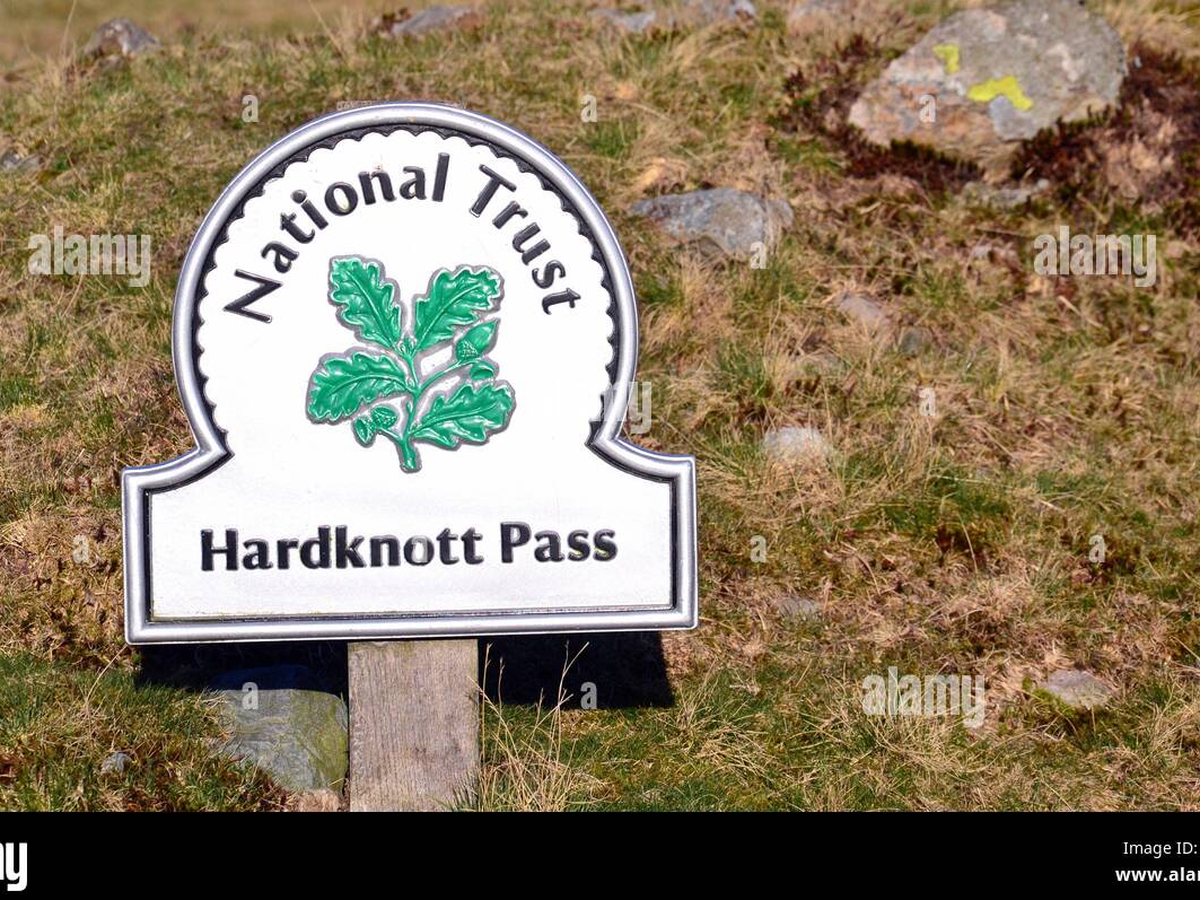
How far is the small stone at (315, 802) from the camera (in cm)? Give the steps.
Endpoints: (289, 800), (342, 800)
Real size ≈ 19.6 cm
Size in pixels = 342 - 289 = 53 px
Focal length ≈ 1330 px
Distance from the camera = focal length · real size / size in pixels = 1330 · 19.6 / 53 = 491.8 cm
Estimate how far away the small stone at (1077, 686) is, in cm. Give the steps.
Endpoints: (1049, 674), (1107, 703)
Real size ≈ 28.0 cm
Size in pixels = √((1107 - 1049)² + (703 - 674)²) = 65 px
Distance from the camera = focal length · real size / size in pixels = 1330 · 28.0 / 65 = 572.9 cm
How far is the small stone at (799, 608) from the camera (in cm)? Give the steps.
Endpoints: (776, 606), (821, 610)
Real size ≈ 20.3 cm
Size in pixels = √((821 - 776)² + (610 - 606)²) = 45 px
Distance from the camera = focal length · real size / size in pixels = 1330 · 20.3 / 45 = 600.0 cm
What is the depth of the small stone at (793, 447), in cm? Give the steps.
Endpoints: (763, 446), (830, 444)
Real size ≈ 33.3 cm
Size in pixels = √((830 - 763)² + (446 - 444)²) = 67 px
Distance from the camera = focal length · real size / size in pixels = 1330 · 33.3 / 67 = 661.0 cm
